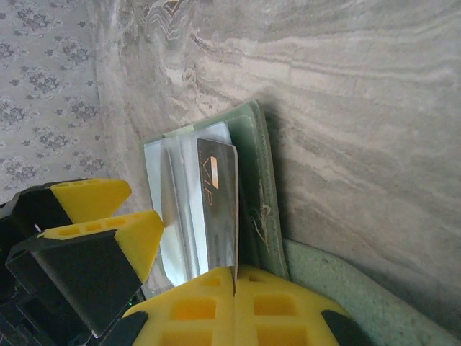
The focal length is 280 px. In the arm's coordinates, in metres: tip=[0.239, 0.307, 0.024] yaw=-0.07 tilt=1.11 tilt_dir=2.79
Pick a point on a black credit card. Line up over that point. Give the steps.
Black credit card: at (218, 163)
Spot straight below the gripper: (263, 271)
Error right in the picture ≈ -0.017 m
Error up in the picture ≈ 0.037 m
Picture right, in the arm's axes = (cos(yaw), sin(yaw)) = (cos(-0.07), sin(-0.07)) = (0.998, -0.070)
Picture up, in the arm's axes = (-sin(yaw), cos(yaw)) = (0.070, 0.998)
Move = error right * picture right + error up * picture up = -0.017 * (0.998, -0.070) + 0.037 * (0.070, 0.998) = (-0.014, 0.038) m
New position = tip + move = (0.239, 0.307) + (-0.014, 0.038) = (0.225, 0.345) m
Distance to move = sqrt((-0.014)^2 + 0.038^2) = 0.040 m
Lined up to begin with (within 0.02 m)? 0.040 >= 0.02, so no
